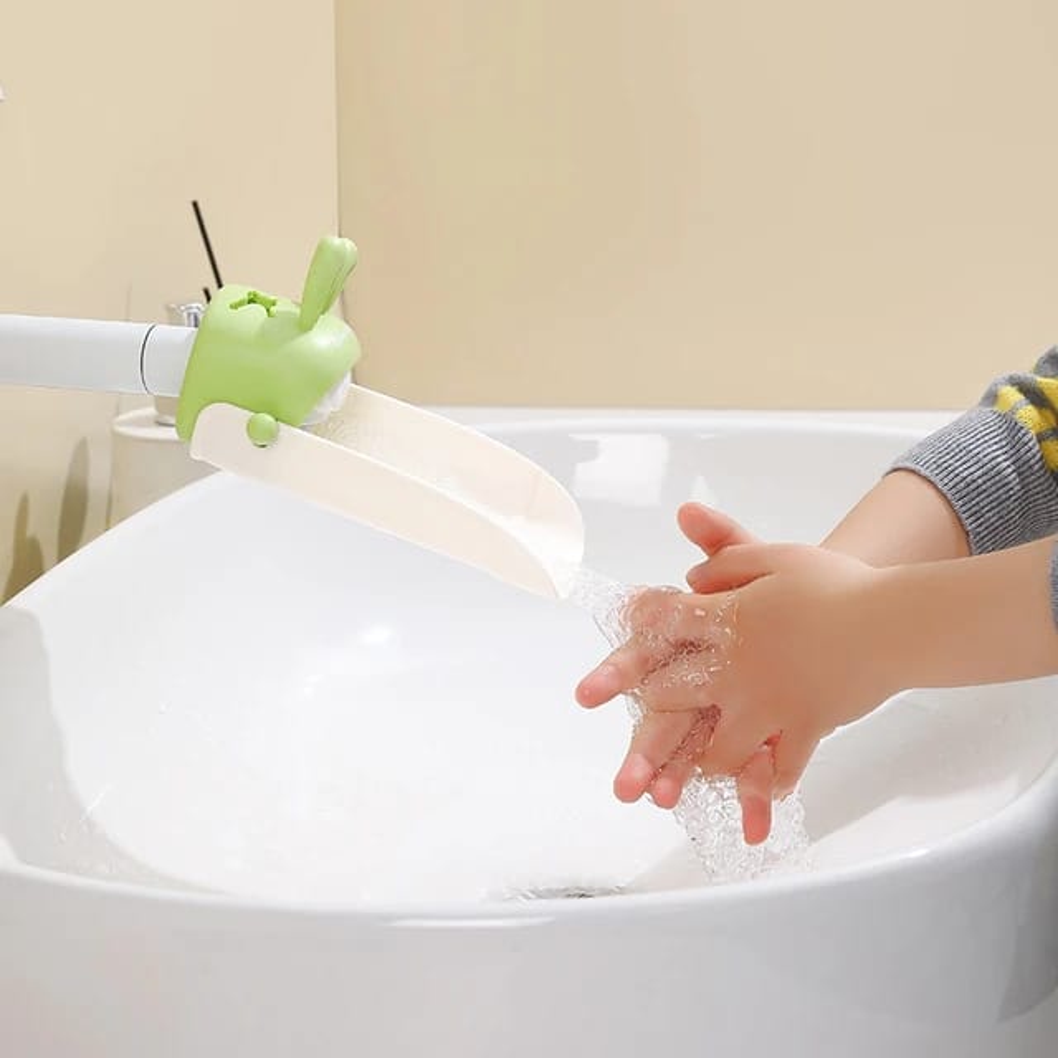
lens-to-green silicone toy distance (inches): 31.3
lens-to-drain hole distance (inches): 36.8
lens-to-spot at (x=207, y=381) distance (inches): 31.7
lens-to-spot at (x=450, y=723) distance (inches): 43.0
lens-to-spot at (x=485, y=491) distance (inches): 33.7
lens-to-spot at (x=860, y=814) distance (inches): 37.7
